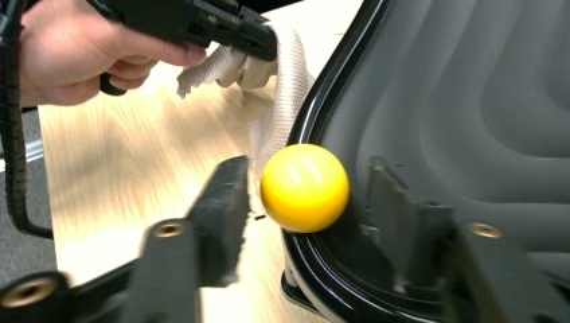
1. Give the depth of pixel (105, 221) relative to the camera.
24.5 cm
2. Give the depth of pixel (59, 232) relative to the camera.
24.0 cm
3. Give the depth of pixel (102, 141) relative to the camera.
29.8 cm
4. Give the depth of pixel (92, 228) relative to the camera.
24.1 cm
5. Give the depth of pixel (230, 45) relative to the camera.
21.3 cm
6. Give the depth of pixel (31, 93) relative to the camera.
19.2 cm
